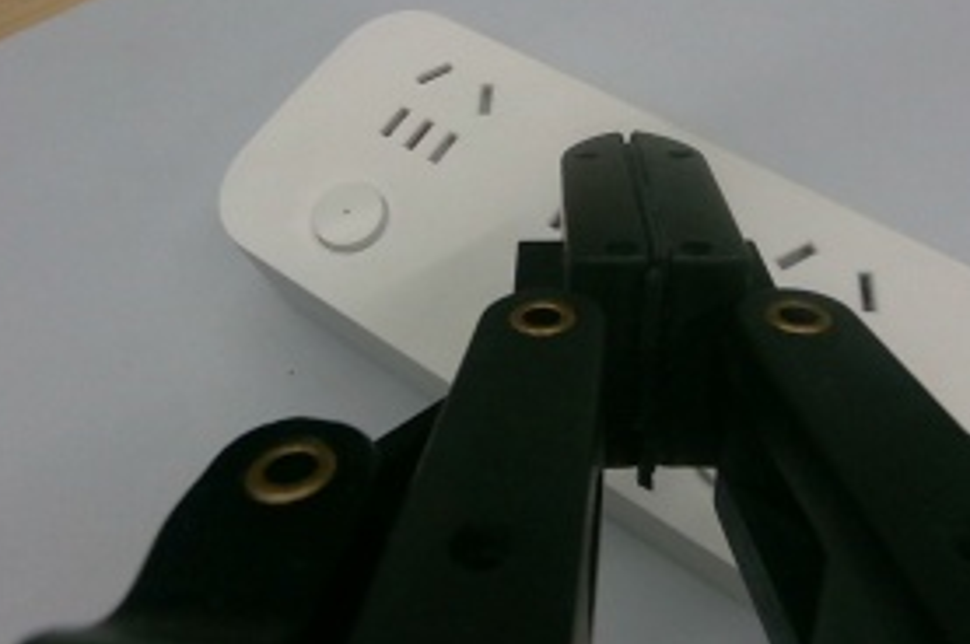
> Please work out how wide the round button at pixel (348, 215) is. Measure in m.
Somewhere near 0.015 m.
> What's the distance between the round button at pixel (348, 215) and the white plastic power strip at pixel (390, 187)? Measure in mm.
Roughly 10 mm in a straight line.
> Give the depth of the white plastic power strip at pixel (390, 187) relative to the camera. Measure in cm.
Looks like 15.2 cm.
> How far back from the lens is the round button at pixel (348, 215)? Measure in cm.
14.7 cm.
